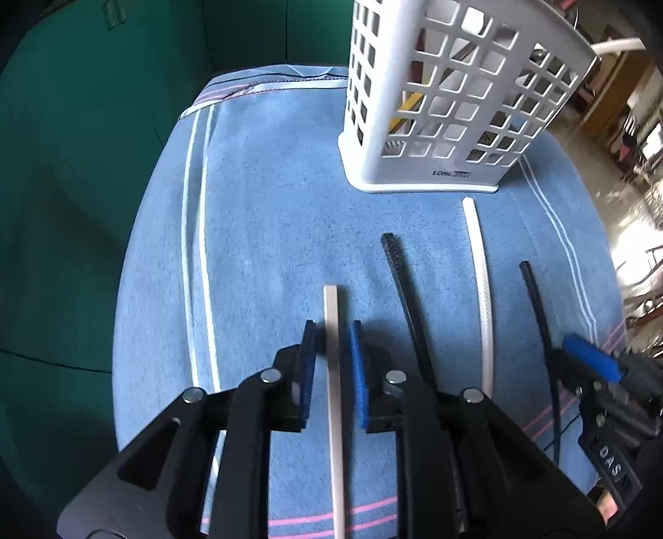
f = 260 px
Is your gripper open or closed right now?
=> It is open.
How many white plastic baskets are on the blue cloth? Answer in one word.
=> One
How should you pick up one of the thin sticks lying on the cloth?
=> Grip it gently across its middle.
As seen in the photo, which lies farther from the camera: the point at [320, 258] or the point at [269, 343]?
=> The point at [320, 258].
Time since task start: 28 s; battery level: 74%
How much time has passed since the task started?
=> 28 seconds have passed since the task started.
What's the distance to the white basket near [435, 104] from the camera position? Use inches. No need to be exact.
=> About 4 inches.
depth from camera for the blue cloth near [257, 232]
Use inches. No need to be exact.
=> About 6 inches.
distance from camera to the pale chopstick near [332, 307]? Use inches. No need to be exact.
=> About 5 inches.
